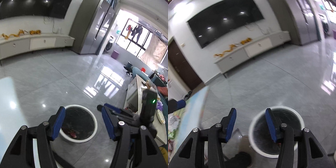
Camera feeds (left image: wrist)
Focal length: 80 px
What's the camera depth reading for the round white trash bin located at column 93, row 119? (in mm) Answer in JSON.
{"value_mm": 486}
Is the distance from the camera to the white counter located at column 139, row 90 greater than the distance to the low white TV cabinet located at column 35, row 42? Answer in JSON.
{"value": false}
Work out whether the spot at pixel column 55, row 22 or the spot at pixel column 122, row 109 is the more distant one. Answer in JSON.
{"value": "spot at pixel column 55, row 22"}
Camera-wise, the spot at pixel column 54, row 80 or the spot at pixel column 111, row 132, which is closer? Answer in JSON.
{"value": "spot at pixel column 111, row 132"}
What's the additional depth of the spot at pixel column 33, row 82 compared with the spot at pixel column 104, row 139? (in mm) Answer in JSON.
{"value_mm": 199}
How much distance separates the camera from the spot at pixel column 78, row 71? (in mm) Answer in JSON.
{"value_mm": 1395}
